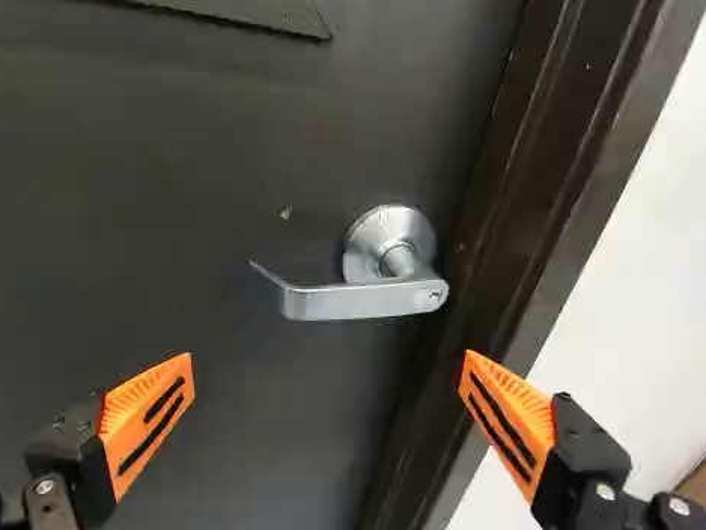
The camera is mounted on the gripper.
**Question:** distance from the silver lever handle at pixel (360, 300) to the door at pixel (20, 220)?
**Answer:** 210 millimeters

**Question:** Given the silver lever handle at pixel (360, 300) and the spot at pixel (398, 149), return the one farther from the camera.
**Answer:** The spot at pixel (398, 149)

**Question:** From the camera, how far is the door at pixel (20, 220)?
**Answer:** 193 millimeters

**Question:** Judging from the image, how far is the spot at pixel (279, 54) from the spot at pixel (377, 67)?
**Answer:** 64 millimeters

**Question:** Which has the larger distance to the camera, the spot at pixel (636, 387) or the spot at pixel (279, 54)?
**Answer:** The spot at pixel (636, 387)

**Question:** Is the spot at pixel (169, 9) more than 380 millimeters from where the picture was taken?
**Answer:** No

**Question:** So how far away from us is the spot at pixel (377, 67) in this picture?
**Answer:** 240 millimeters

